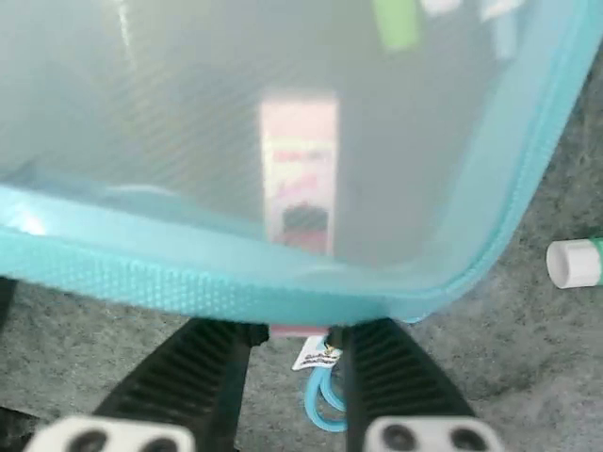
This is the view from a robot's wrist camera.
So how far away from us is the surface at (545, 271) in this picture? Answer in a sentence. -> The surface at (545, 271) sits 0.192 m from the camera.
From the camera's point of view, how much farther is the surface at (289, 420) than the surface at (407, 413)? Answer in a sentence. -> Relative to the surface at (407, 413), the surface at (289, 420) is further back by 0.167 m.
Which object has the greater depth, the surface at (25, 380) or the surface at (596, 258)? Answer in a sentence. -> Of the surface at (25, 380) and the surface at (596, 258), the one with the larger depth is the surface at (25, 380).
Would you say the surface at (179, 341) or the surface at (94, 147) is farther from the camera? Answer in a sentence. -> Between the surface at (179, 341) and the surface at (94, 147), the object deeper in the scene is the surface at (94, 147).
